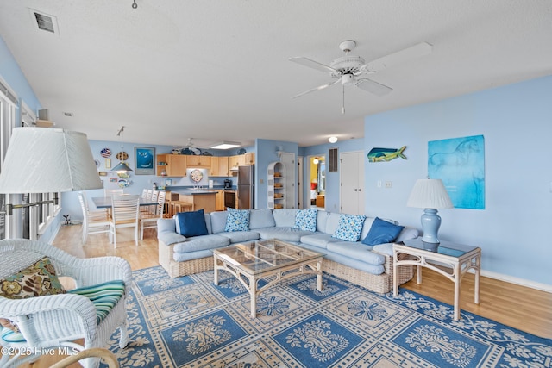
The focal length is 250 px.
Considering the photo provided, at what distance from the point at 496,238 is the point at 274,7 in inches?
152

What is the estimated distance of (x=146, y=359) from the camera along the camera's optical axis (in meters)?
1.84

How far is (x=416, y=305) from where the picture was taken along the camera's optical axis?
8.62ft

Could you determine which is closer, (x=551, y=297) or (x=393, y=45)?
(x=393, y=45)

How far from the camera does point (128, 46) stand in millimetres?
2232

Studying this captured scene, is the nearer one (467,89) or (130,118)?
(467,89)

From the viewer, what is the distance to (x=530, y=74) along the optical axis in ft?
9.59

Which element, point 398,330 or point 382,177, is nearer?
point 398,330

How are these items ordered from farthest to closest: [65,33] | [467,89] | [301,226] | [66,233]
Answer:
[66,233]
[301,226]
[467,89]
[65,33]

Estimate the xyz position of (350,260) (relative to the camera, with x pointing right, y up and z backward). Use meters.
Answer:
(0.94, -0.96, -3.16)

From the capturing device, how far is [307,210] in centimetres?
440

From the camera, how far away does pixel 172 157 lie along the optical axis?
8.71 meters

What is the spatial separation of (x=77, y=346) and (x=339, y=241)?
293 cm

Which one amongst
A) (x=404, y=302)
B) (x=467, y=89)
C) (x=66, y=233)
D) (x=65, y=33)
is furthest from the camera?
(x=66, y=233)

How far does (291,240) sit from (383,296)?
1.49 m

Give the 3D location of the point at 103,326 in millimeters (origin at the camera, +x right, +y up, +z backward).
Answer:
(-1052, -866, -1529)

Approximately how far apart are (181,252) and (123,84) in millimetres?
2265

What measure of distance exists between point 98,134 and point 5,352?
6.71 m

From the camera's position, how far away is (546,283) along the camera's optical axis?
2988mm

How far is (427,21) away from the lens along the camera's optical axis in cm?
190

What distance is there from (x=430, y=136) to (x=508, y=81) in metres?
1.08

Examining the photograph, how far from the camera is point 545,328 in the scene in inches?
87.5

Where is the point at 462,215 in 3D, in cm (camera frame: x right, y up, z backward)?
(267, -46, -360)
